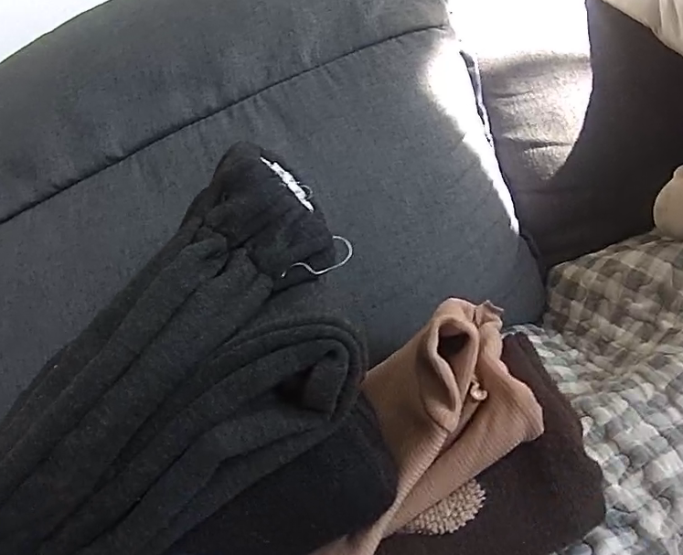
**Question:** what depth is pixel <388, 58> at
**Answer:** 56.8 centimetres.

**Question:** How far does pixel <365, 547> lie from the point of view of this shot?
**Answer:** 30.2 centimetres.

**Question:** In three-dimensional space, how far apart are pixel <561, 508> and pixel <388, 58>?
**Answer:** 40.8 centimetres.

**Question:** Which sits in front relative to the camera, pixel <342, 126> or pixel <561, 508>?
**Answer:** Pixel <561, 508>.

